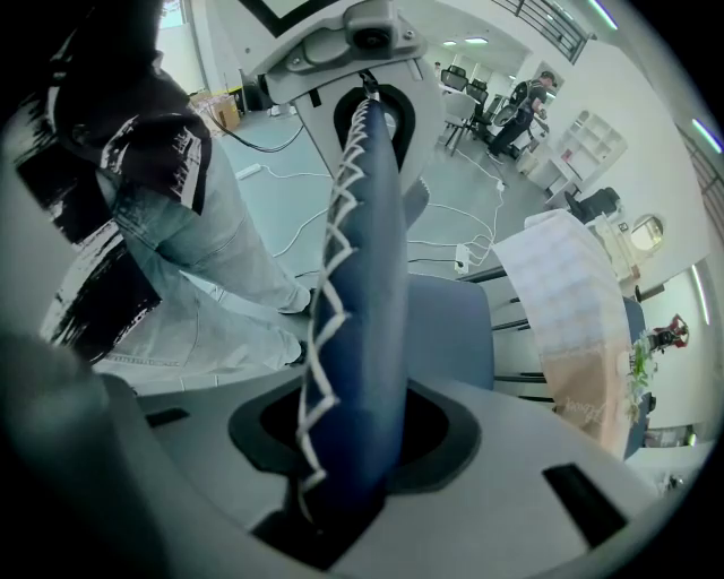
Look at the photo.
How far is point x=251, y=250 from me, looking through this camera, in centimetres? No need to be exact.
38 centimetres
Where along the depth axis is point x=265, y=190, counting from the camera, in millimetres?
1154 millimetres
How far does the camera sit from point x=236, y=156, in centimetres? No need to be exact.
129 centimetres
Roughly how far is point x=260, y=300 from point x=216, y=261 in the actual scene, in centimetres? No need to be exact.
28 centimetres
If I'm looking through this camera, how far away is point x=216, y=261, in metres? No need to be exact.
0.30 metres
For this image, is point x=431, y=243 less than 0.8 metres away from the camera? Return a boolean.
False
